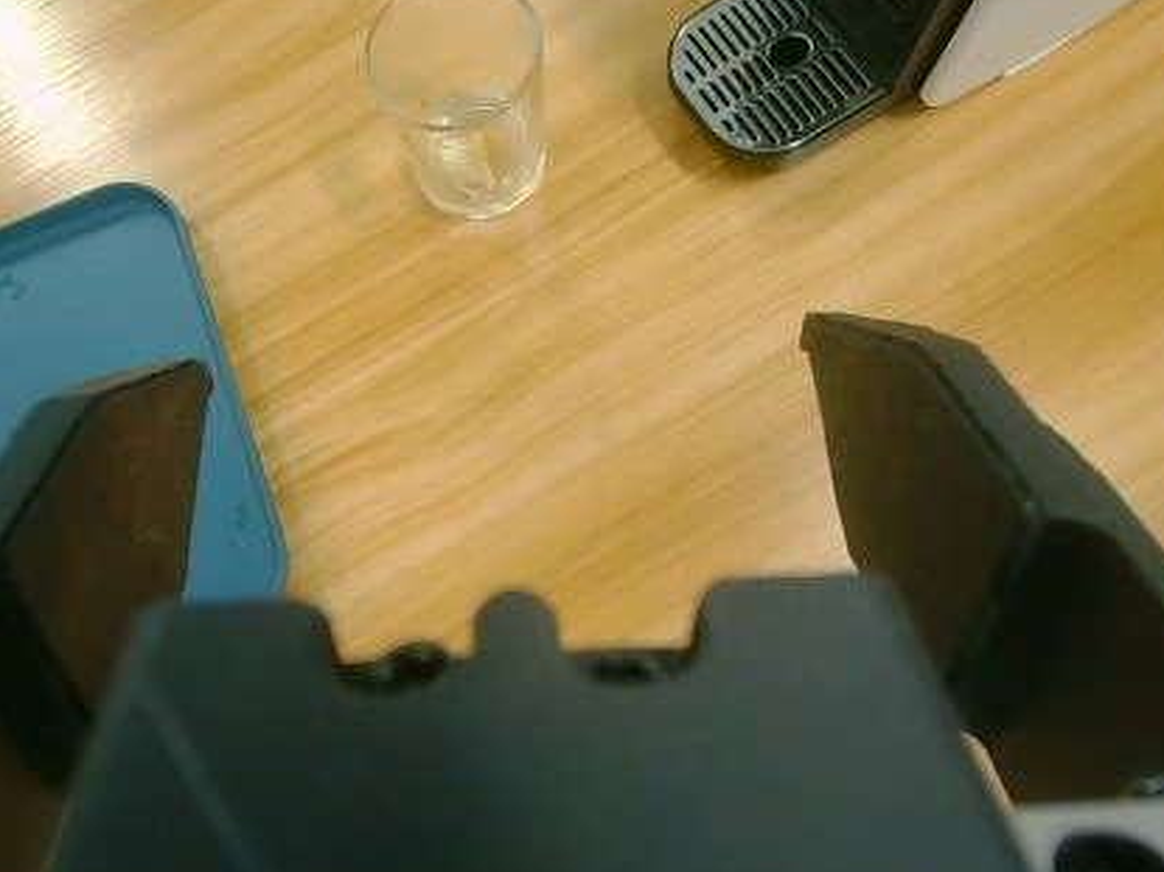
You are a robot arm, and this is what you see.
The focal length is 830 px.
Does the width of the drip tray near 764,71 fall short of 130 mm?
yep

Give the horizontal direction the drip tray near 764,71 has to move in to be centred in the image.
left

